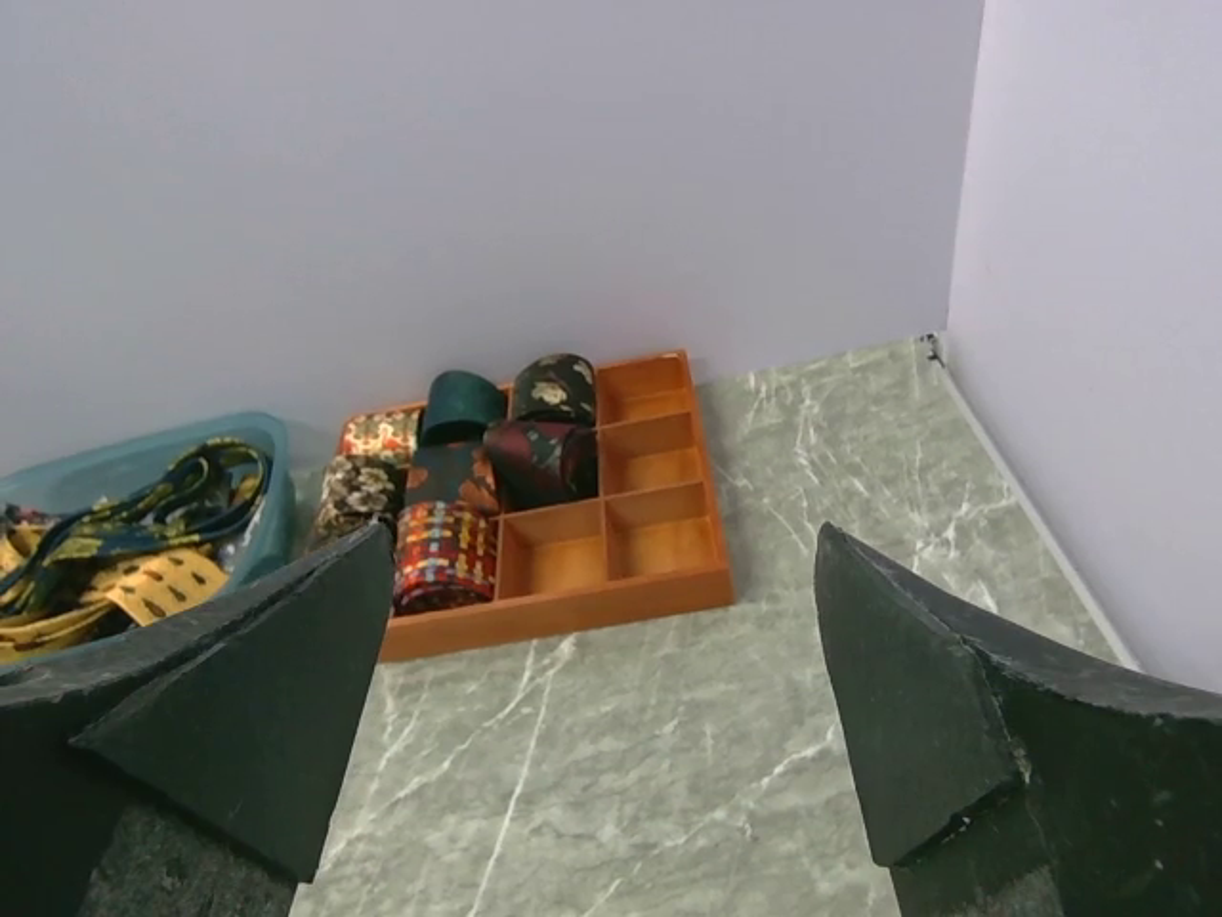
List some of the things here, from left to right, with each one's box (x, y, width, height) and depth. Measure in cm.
blue plastic bin: [0, 413, 294, 181], 74.4 cm
rolled patterned necktie: [0, 529, 227, 136], 62.9 cm
rolled patterned necktie: [309, 455, 96, 93], 62.3 cm
rolled patterned necktie: [340, 409, 82, 57], 68.7 cm
wooden compartment box: [380, 352, 353, 309], 61.9 cm
rolled patterned necktie: [393, 501, 105, 114], 55.4 cm
rolled patterned necktie: [403, 441, 97, 75], 61.2 cm
rolled patterned necktie: [418, 371, 90, 76], 68.0 cm
rolled patterned necktie: [485, 420, 113, 90], 59.0 cm
rolled patterned necktie: [512, 353, 84, 75], 67.0 cm

